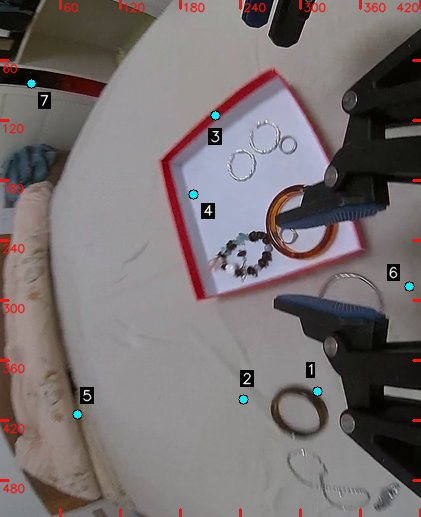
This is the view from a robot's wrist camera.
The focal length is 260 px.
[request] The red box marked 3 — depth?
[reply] Roughly 27.1 cm
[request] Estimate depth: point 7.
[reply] Roughly 86.3 cm
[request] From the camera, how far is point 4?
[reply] Roughly 34.7 cm
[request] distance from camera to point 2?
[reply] Roughly 31.1 cm
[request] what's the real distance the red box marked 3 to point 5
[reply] Roughly 125.2 cm
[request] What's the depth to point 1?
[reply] Roughly 23.8 cm
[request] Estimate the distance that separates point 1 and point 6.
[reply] Roughly 14.9 cm
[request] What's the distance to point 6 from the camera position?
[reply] Roughly 17.4 cm
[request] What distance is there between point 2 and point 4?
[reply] Roughly 28.9 cm
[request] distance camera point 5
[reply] Roughly 90.6 cm
